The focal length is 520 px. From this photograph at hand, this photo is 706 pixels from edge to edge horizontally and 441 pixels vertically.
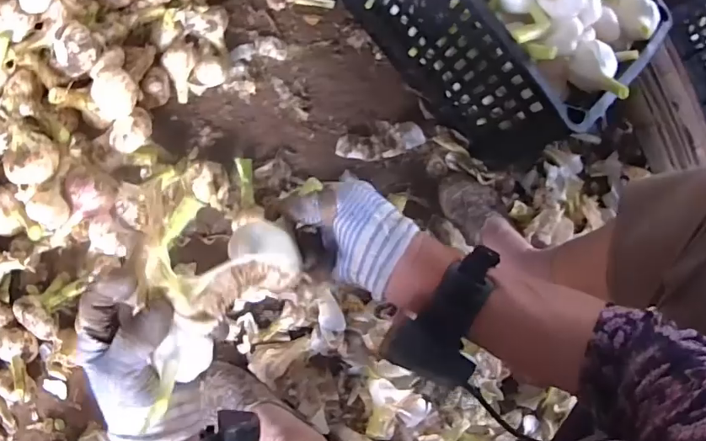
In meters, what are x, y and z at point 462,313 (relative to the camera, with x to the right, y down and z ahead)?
(0.081, 0.069, 0.371)

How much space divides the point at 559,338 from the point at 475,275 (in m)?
0.079

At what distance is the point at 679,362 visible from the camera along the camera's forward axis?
27.5 centimetres

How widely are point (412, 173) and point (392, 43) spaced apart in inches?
7.11

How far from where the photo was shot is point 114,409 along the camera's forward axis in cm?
28.9

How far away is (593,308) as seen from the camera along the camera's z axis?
341 mm

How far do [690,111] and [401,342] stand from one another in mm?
748

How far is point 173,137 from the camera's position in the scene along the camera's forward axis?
628 millimetres

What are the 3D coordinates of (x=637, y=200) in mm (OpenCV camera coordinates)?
(272, -8, 439)

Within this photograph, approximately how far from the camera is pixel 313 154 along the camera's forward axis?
2.181ft

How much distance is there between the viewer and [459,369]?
37.7cm

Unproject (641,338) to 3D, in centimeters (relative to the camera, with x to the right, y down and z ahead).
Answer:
(19.9, 8.6, 31.1)

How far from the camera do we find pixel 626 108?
2.645ft

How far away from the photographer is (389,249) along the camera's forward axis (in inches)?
15.31

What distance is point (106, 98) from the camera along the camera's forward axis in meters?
0.528
